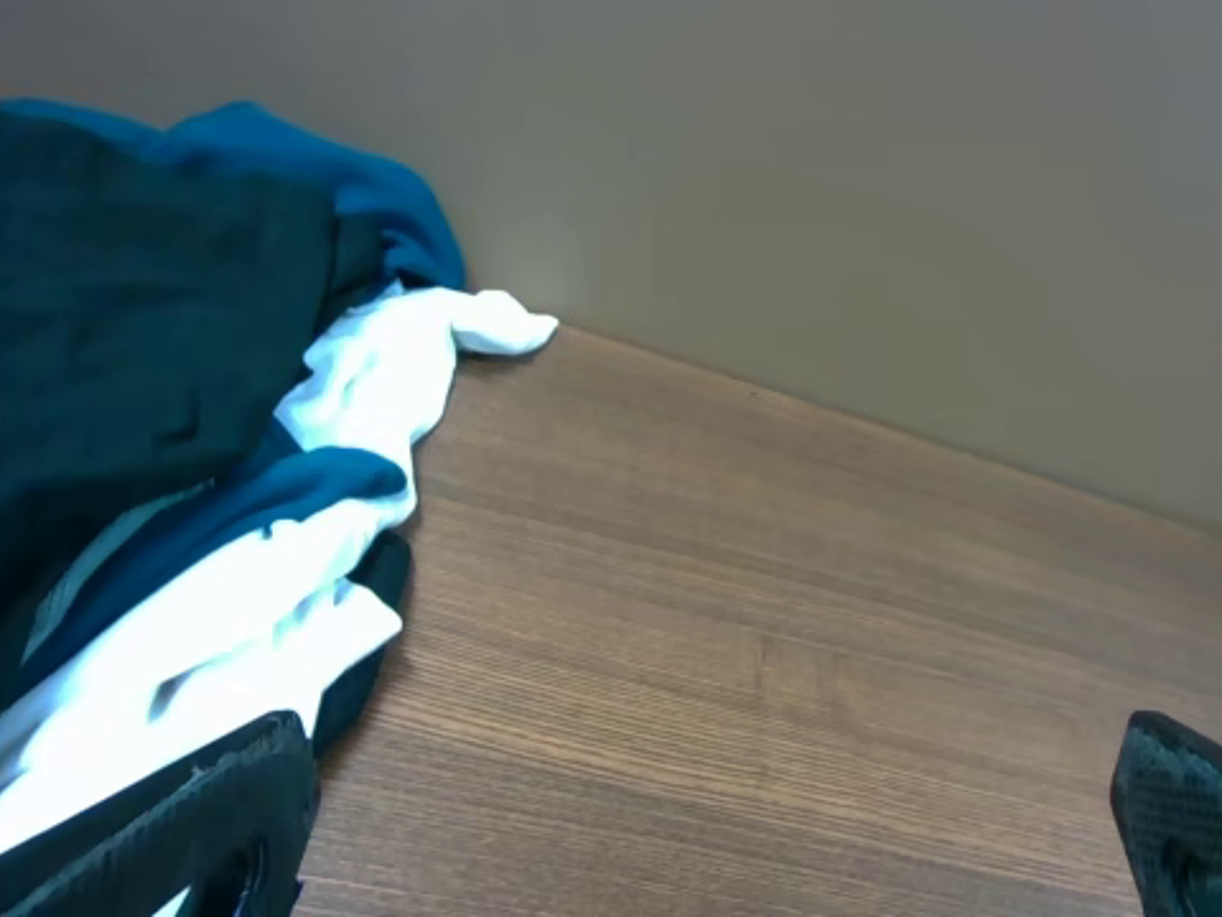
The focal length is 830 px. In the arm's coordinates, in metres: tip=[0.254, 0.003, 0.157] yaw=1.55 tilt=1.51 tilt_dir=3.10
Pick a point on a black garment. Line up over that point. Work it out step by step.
Black garment: at (128, 284)
Going straight down, the gripper lands: below the image
Gap right in the image ≈ -0.227 m
Gap up in the image ≈ 0.271 m
Image right, in the arm's axes = (cos(yaw), sin(yaw)) = (cos(1.55), sin(1.55)) = (0.021, 1.000)
Image up, in the arm's axes = (-sin(yaw), cos(yaw)) = (-1.000, 0.021)
Move = gap right × image right + gap up × image up = -0.227 × (0.021, 1.000) + 0.271 × (-1.000, 0.021) = (-0.276, -0.221) m
New position = tip + move = (0.254, 0.003) + (-0.276, -0.221) = (-0.022, -0.218) m
Length of the move = √((-0.276)² + (-0.221)²) = 0.354 m
Lined up before moving (within 0.02 m)? 0.354 ≥ 0.02, so no
